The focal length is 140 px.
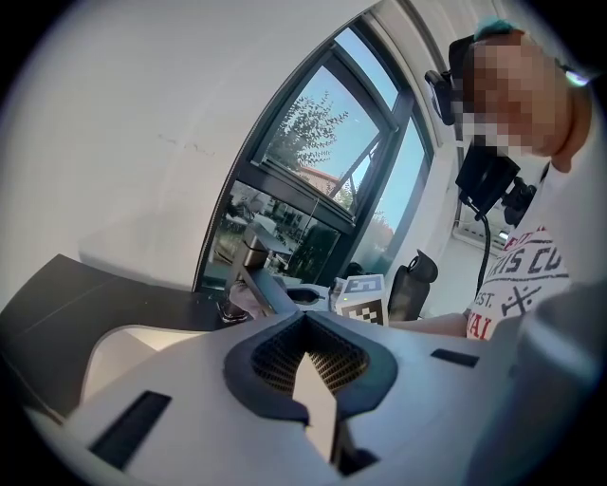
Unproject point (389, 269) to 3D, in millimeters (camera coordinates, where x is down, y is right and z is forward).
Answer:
(297, 944, 1461)

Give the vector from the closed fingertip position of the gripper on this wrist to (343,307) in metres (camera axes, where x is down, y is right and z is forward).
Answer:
(0.025, 0.039, 0.053)

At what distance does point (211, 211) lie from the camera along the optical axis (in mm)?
248

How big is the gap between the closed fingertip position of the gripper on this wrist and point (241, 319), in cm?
22.6

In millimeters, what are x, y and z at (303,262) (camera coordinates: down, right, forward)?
(139, -13, 992)

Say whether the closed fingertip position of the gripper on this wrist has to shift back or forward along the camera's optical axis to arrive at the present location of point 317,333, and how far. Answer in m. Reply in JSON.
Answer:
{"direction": "back", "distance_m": 0.019}

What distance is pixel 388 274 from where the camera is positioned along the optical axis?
1.430 m

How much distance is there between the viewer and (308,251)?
3.197 ft

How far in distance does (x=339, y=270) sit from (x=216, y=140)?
3.023 feet

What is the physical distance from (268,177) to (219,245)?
43.0cm

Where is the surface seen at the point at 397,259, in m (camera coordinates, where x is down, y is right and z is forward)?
(0.186, 1.014, 1.406)

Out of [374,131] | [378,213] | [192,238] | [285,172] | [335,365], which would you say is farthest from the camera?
[378,213]

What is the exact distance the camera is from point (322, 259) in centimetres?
103.7

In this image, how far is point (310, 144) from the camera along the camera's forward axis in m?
0.653

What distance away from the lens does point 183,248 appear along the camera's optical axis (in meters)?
0.241

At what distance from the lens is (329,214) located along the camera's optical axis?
77.4cm

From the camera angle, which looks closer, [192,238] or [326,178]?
[192,238]

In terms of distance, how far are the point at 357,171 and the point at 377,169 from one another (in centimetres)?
15.8

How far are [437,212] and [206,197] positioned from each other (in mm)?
1988

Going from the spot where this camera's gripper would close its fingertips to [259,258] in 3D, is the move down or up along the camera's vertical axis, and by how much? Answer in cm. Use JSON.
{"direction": "up", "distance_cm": 2.7}

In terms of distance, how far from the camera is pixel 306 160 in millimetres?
676

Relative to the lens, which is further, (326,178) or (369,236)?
(369,236)

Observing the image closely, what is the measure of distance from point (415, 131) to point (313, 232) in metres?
1.761

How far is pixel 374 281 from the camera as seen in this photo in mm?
195

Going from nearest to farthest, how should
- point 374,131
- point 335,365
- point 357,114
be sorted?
point 335,365
point 357,114
point 374,131

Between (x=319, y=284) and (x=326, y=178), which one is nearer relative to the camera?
(x=326, y=178)

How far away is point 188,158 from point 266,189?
0.375 metres
